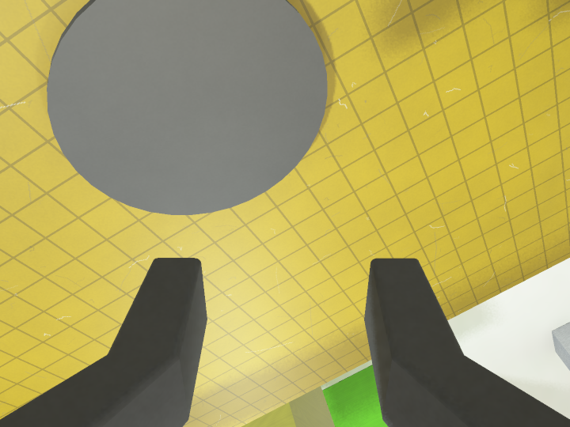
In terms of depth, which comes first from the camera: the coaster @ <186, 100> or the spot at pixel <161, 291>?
spot at pixel <161, 291>
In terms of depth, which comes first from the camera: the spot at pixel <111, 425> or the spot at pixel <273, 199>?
spot at pixel <111, 425>
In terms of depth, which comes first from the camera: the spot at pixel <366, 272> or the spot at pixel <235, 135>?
spot at pixel <235, 135>
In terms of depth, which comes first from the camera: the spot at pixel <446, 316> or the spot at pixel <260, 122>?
spot at pixel <260, 122>
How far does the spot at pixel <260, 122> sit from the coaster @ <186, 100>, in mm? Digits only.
26
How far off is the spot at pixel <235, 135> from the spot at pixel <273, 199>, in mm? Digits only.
38
